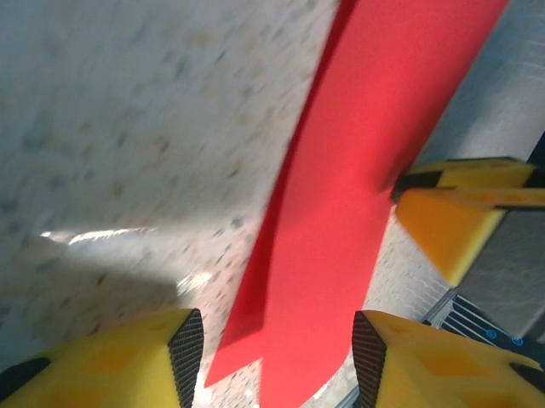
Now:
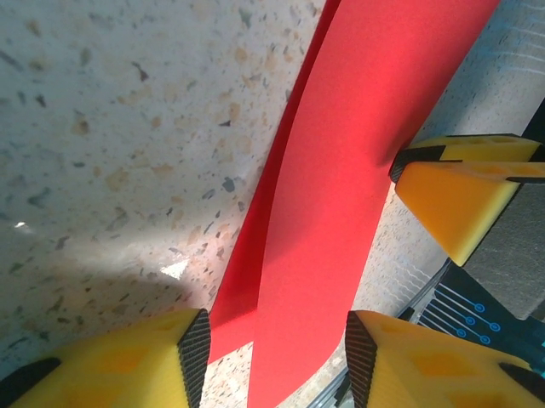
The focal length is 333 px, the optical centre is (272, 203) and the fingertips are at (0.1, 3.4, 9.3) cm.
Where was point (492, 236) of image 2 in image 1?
[484, 260]
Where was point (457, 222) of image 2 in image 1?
[451, 246]
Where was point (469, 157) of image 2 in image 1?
[464, 183]
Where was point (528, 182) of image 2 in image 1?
[515, 209]
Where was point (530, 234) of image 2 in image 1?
[519, 258]
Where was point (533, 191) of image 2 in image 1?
[520, 218]
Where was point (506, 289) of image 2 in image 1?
[500, 309]
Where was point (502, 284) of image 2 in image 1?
[496, 304]
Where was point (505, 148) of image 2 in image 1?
[499, 173]
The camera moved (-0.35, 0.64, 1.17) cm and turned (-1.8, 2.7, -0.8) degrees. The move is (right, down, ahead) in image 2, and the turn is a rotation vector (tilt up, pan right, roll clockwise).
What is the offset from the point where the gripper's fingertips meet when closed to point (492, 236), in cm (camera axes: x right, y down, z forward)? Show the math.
In image 1: (484, 260)
Lens distortion: small
With the camera's turn undone = (484, 260) rotated by (1.8, -2.7, 0.8) degrees = (461, 251)
Shift in x = 461 - 492 = -31 px
Pixels from centre = 461 - 272 = 189 px
Depth = (focal length * move right - pixels from centre * move ahead) / shift = (333 * (-0.35) - 189 * 1.17) / (-31) = (-116.55 - 221.13) / (-31) = -337.68 / (-31) = 10.9 cm
Right of the camera = (x - centre x) * depth / focal length = (492 - 272) * 10.9 / 333 = 7.2 cm
Down from the camera = (y - centre y) * depth / focal length = (236 - 203) * 10.9 / 333 = 1.1 cm
From the fingertips = (right, down, depth) - fingertips = (7.2, 1.1, 10.9) - (0.1, 3.4, 9.3) = (7.1, -2.3, 1.6) cm
Between the fingers? no
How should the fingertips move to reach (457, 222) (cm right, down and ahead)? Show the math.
In image 1: (451, 246)
Lens distortion: small
With the camera's turn undone = (451, 246) rotated by (1.8, -2.7, 0.8) degrees = (430, 237)
Shift in x = 430 - 457 = -27 px
Pixels from centre = 430 - 272 = 158 px
Depth = (focal length * move right - pixels from centre * move ahead) / shift = (333 * (-0.35) - 158 * 1.17) / (-27) = (-116.55 - 184.86) / (-27) = -301.41 / (-27) = 11.2 cm
Right of the camera = (x - centre x) * depth / focal length = (457 - 272) * 11.2 / 333 = 6.2 cm
Down from the camera = (y - centre y) * depth / focal length = (222 - 203) * 11.2 / 333 = 0.6 cm
From the fingertips = (right, down, depth) - fingertips = (6.2, 0.6, 11.2) - (0.1, 3.4, 9.3) = (6.1, -2.8, 1.9) cm
Between the fingers? no
